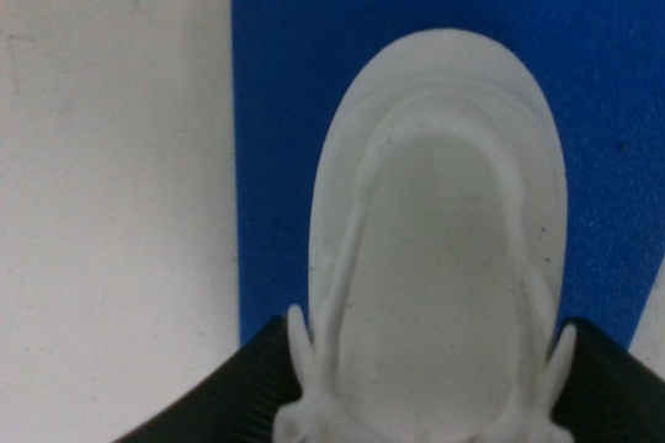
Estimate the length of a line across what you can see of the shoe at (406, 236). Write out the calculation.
True size: about 6.2 cm
Opposite edges: (310, 236), (564, 236)
Size in pixels = 564 - 310 = 254 px
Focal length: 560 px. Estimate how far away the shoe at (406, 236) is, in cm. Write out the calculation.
Distance = focal length * true size / size in pixels = 560 * 6.2 / 254 = 13.7 cm
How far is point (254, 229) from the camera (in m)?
0.14
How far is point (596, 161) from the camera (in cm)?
12.5
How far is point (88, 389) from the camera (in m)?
0.18
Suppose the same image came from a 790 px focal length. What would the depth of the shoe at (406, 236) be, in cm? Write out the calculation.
Distance = focal length * true size / size in pixels = 790 * 6.2 / 254 = 19.3 cm
